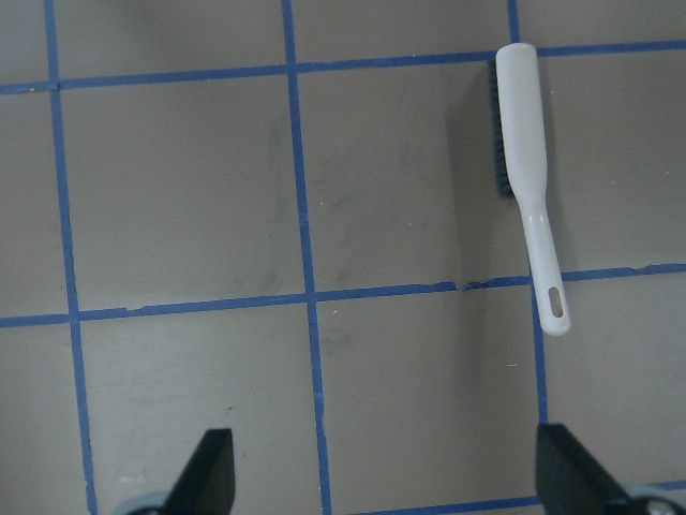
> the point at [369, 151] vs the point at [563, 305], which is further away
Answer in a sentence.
Between the point at [369, 151] and the point at [563, 305], the one lying at greater depth is the point at [369, 151].
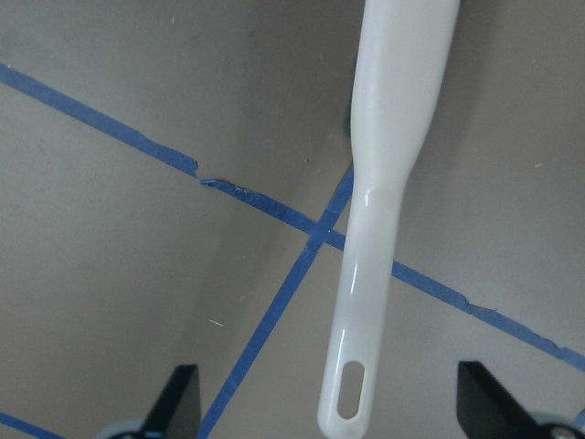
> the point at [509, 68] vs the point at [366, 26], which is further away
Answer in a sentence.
Between the point at [509, 68] and the point at [366, 26], the one lying at greater depth is the point at [509, 68].
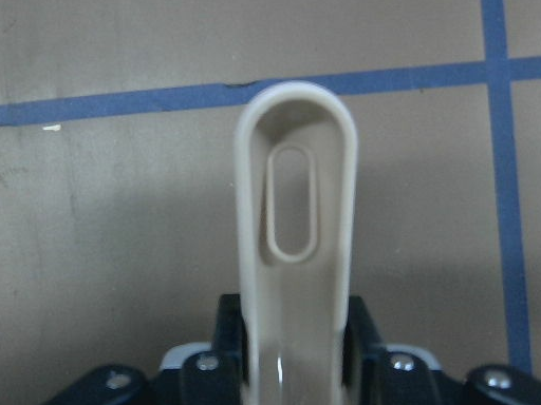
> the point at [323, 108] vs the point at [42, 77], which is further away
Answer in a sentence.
Between the point at [323, 108] and the point at [42, 77], the one lying at greater depth is the point at [42, 77].
